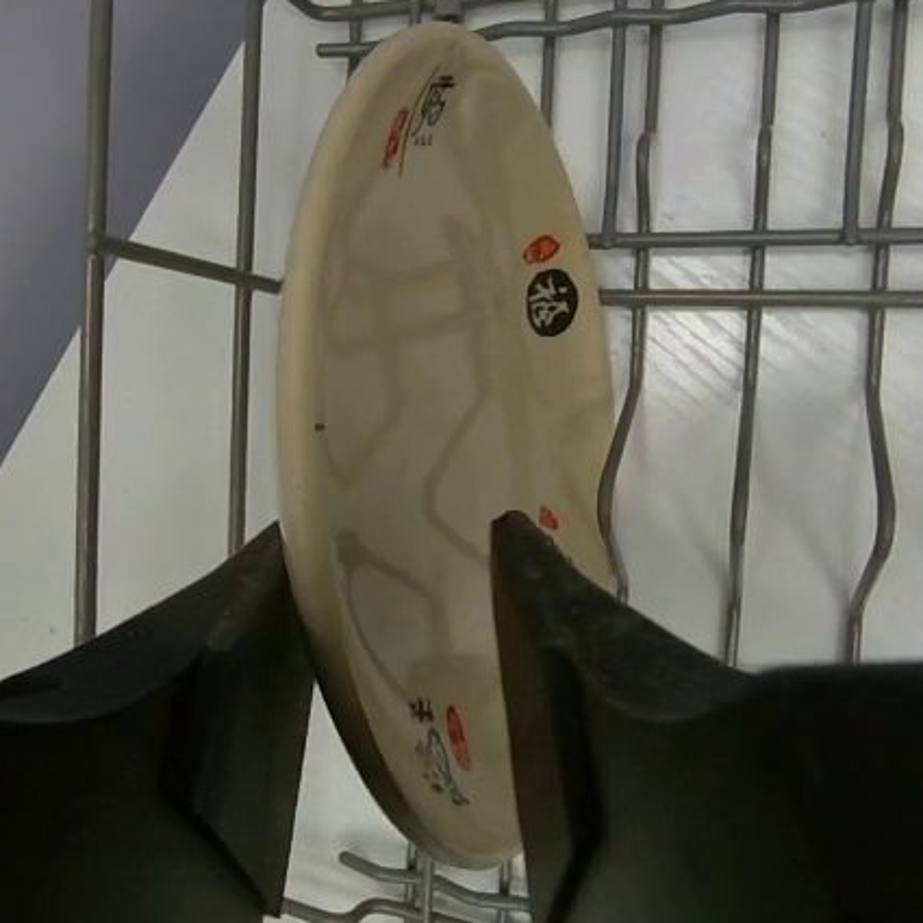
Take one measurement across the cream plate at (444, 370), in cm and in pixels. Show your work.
Real size ≈ 13.5 cm
Opposite edges: (445, 24), (445, 858)
Size in the image = 858 − 24 = 834 px
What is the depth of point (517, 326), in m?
0.192
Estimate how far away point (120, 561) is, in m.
0.292
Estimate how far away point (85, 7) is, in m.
0.247
